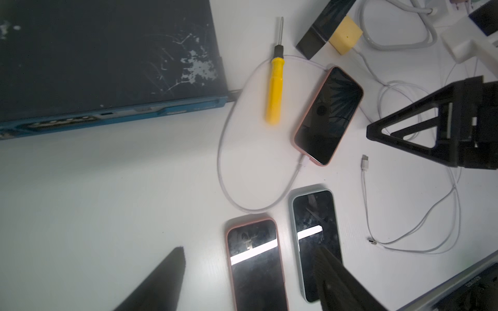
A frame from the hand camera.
<question>Guess the length of the phone at pixel x=331, y=110. Use cm. Reply in plain English.</question>
<answer>The true length of the phone at pixel x=331, y=110, not its pixel size, is 14.9 centimeters.</answer>
<question>Depth of the yellow-handled screwdriver from the viewer (cm)? Reply in plain English.</question>
<answer>From where the picture was taken, the yellow-handled screwdriver is about 25.8 centimeters away.</answer>
